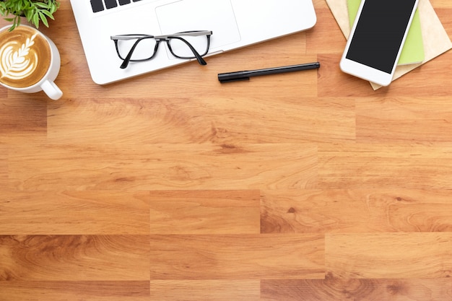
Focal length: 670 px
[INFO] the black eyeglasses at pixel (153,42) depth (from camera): 36.8 in.
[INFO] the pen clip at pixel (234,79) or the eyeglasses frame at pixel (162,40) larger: The eyeglasses frame.
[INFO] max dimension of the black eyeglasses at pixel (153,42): 5.1 in.
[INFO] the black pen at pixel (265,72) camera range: 37.5 in.
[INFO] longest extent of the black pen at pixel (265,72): 5.7 in.
